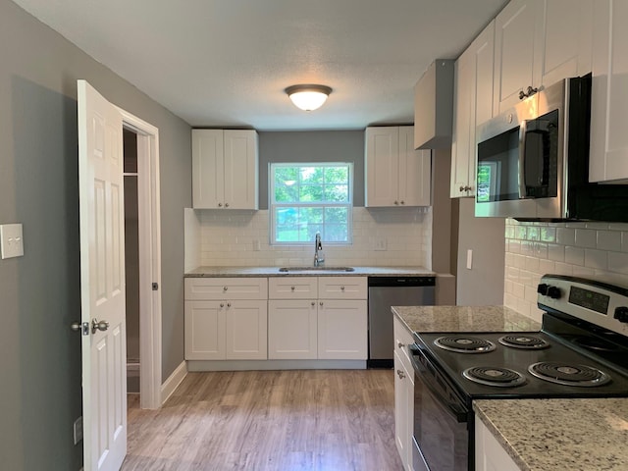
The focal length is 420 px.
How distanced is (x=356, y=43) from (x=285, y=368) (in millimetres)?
2899

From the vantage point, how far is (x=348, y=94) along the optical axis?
10.0 ft

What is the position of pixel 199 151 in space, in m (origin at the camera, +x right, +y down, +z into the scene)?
(-1.11, -0.82, 4.13)

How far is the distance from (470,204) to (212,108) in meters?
2.13

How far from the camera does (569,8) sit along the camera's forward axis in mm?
1283

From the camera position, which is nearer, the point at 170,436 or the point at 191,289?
the point at 170,436

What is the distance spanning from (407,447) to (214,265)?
2906mm

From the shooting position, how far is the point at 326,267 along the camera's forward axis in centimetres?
435

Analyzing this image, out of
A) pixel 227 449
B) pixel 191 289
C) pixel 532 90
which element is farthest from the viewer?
pixel 191 289

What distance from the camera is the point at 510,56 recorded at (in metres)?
1.70

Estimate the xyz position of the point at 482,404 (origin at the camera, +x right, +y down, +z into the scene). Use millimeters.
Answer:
(460, 463, 1159)

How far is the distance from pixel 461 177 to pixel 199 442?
2.24 meters

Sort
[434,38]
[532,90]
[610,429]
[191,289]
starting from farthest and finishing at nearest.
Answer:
[191,289] > [434,38] > [532,90] > [610,429]

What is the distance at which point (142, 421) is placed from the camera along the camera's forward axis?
295 cm

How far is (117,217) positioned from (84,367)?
2.66 feet

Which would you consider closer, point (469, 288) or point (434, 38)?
point (434, 38)

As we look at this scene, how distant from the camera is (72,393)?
2088 mm

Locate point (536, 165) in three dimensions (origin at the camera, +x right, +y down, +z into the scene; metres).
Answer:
(0.69, -0.22, 1.31)

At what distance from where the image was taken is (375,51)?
7.34 ft

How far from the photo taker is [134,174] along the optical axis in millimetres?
3674

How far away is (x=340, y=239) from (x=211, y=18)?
9.60 feet

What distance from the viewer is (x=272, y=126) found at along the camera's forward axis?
414 cm

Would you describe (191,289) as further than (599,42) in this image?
Yes
